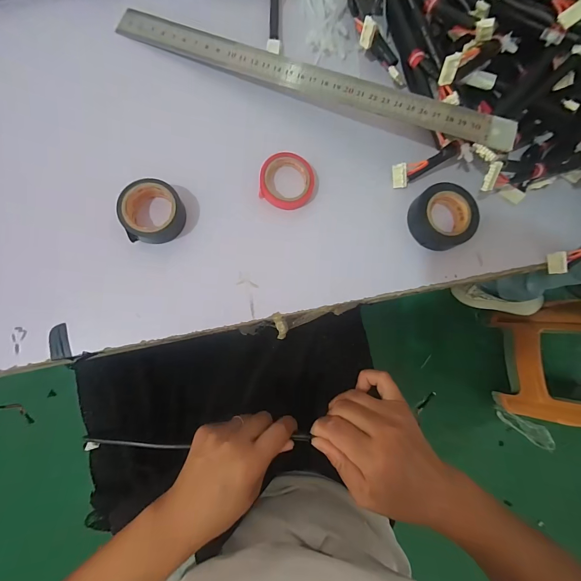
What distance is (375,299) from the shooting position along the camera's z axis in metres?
0.267

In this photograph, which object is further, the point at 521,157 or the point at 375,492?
the point at 521,157

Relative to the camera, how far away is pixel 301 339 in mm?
420

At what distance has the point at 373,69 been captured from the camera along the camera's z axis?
0.277 metres

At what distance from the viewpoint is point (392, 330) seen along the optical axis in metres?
1.039

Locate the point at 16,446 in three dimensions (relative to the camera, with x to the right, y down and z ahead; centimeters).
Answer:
(-114.8, 65.4, 128.3)

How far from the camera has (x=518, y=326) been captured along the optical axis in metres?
0.943

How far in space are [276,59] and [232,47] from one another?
0.037 metres

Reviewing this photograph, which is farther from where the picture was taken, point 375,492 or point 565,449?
point 565,449

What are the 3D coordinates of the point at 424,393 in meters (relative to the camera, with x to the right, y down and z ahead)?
(0.456, 0.352, 1.044)

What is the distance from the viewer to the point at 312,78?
0.244 meters

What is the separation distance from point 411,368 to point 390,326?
0.163 m

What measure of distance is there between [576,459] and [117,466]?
160.5cm

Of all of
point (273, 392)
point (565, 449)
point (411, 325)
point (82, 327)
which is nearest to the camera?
point (82, 327)

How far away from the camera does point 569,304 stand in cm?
83.7

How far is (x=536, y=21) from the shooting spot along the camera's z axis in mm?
222

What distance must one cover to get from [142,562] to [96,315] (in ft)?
0.769

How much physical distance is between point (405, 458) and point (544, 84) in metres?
0.305

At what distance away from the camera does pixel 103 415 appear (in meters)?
0.417

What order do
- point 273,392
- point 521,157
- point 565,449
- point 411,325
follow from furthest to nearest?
point 565,449, point 411,325, point 273,392, point 521,157

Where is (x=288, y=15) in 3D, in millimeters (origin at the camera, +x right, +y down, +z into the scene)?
(-2, -247, 274)

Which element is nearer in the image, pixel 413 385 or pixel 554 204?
pixel 554 204

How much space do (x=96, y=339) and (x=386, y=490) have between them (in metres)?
0.325
